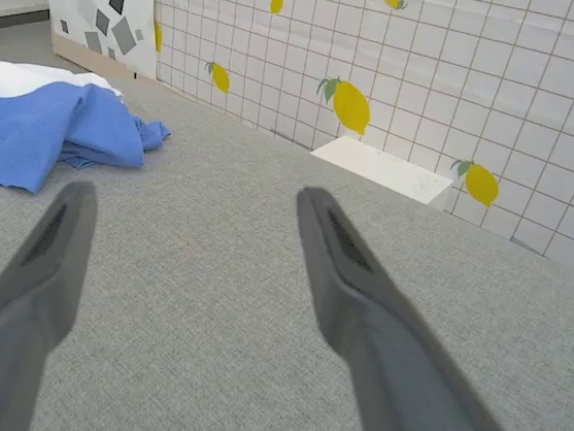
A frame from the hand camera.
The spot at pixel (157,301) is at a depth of 28.3 centimeters.
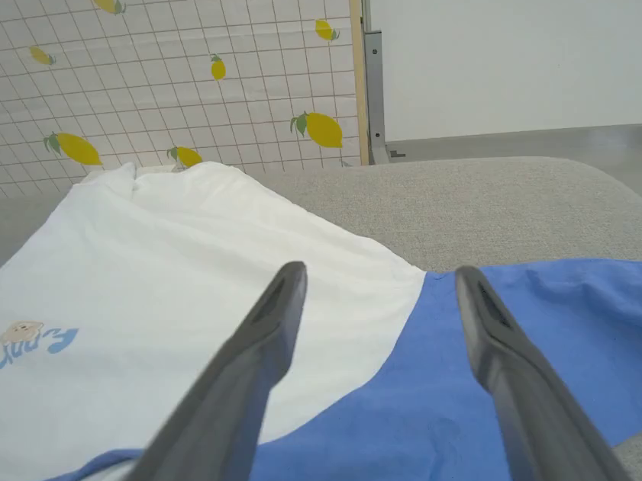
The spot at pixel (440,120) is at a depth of 101.6 centimeters.
